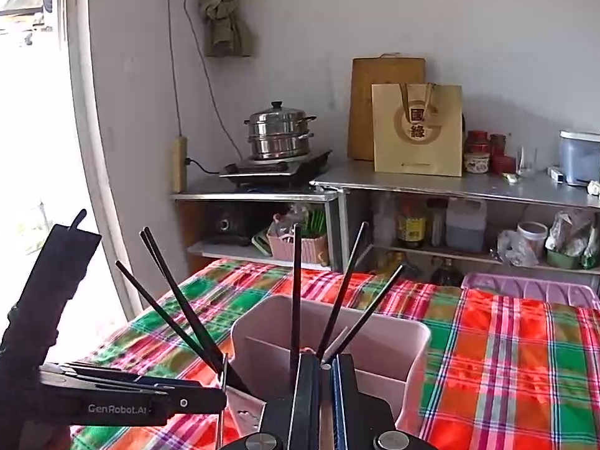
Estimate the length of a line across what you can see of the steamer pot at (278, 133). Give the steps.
Real size ≈ 23.7 cm
Edge pixels: (248, 134), (308, 125)
Size in pixels = √((308 - 248)² + (134 - 125)²) = 61 px
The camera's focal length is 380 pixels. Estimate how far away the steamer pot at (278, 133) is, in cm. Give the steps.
Distance = focal length × real size / size in pixels = 380 × 23.7 / 61 = 147.6 cm
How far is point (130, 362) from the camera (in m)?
0.475
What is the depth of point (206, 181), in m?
1.584
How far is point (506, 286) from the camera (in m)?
1.317
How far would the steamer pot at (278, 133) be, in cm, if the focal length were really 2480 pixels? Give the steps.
Distance = focal length × real size / size in pixels = 2480 × 23.7 / 61 = 963.5 cm
